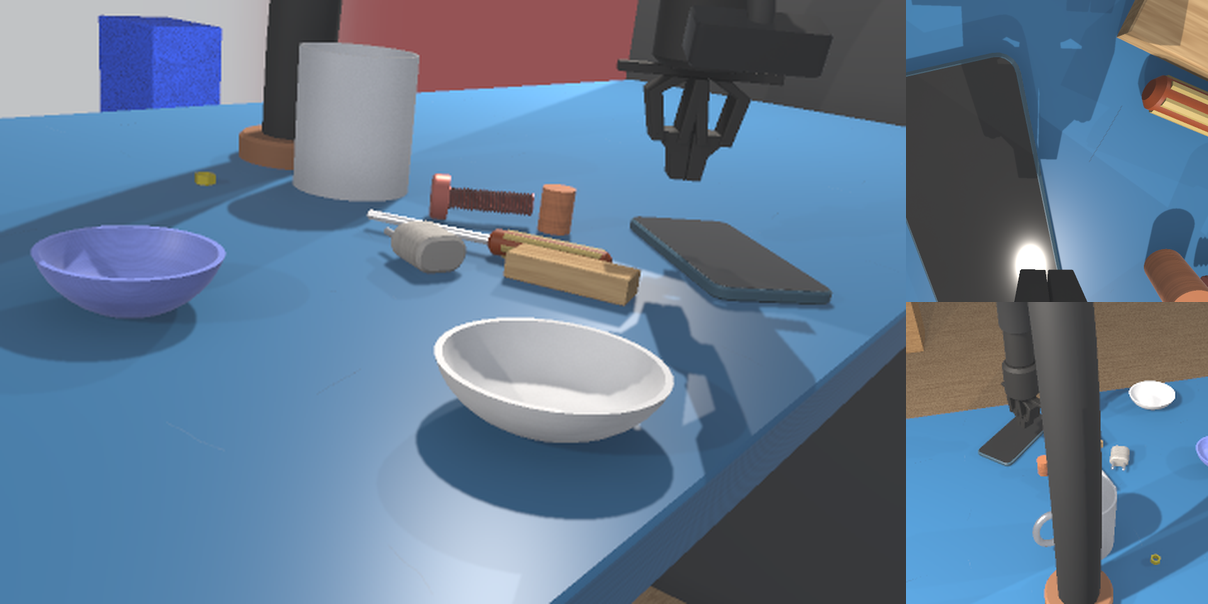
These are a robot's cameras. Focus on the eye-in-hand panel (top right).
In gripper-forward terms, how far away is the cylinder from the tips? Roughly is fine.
Approx. 3 centimetres.

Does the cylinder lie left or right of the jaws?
Confirmed: right.

